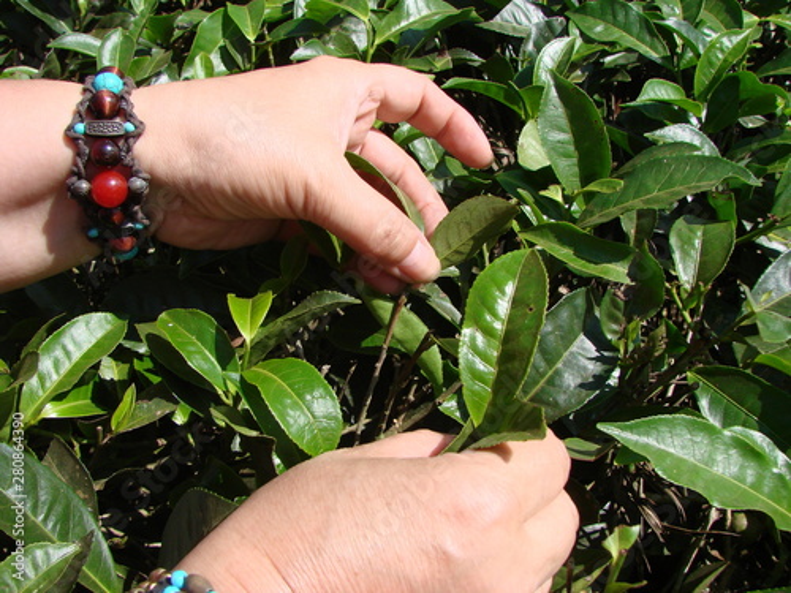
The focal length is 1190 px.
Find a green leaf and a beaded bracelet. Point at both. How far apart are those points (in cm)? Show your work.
Green leaf: at (663, 185), depth ≈ 45.0 cm
Beaded bracelet: at (109, 165), depth ≈ 47.3 cm
Difference in the image plane ≈ 21.4 cm
Depth difference = 47.3 - 45.0 = 2.3 cm
Total distance = sqrt(difference in the image plane^2 + depth difference^2) = sqrt(21.4^2 + 2.3^2) = 21.5 cm
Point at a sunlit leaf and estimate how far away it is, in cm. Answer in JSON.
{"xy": [502, 329], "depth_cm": 42.1}
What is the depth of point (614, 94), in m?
0.580
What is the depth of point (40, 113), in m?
0.479
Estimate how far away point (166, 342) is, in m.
0.457
